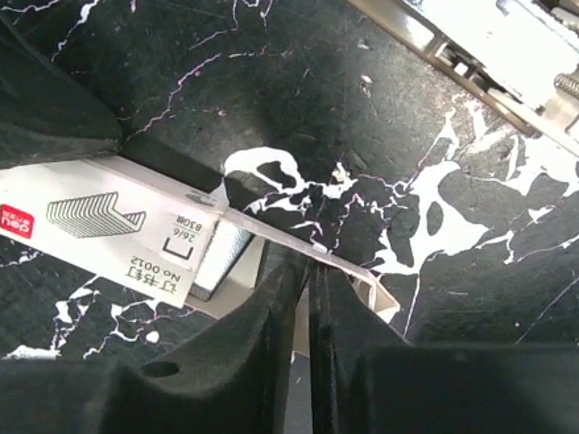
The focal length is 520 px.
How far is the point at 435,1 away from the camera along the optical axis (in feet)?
0.350

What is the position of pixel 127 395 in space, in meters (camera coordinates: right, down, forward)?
(-0.012, 0.013, 0.040)

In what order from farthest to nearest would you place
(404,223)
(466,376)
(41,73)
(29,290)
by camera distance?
(29,290)
(404,223)
(41,73)
(466,376)

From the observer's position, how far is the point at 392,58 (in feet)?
0.420

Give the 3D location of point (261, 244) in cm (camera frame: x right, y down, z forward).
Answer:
(-0.8, 0.8, 15.1)

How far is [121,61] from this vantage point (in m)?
0.136

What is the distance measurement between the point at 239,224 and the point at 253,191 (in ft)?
0.033

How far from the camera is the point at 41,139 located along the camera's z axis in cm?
10.1

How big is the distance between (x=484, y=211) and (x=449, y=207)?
0.010m

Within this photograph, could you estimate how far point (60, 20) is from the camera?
0.133 metres

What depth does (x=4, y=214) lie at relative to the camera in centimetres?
13.3

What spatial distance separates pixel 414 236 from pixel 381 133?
0.031 m

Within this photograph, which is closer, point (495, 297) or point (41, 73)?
point (41, 73)

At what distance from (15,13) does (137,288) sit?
0.075 m

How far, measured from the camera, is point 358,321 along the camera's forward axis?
0.314 ft

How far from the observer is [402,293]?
153 mm

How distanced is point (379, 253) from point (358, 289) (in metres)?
0.012

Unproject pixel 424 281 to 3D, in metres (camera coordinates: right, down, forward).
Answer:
(0.040, 0.019, 0.150)

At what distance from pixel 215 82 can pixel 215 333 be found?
70mm

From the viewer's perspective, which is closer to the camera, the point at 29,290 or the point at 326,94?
the point at 326,94

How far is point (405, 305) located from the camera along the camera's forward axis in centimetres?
15.4

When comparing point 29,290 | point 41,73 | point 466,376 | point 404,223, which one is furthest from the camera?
point 29,290

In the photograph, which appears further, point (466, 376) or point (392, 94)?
point (392, 94)
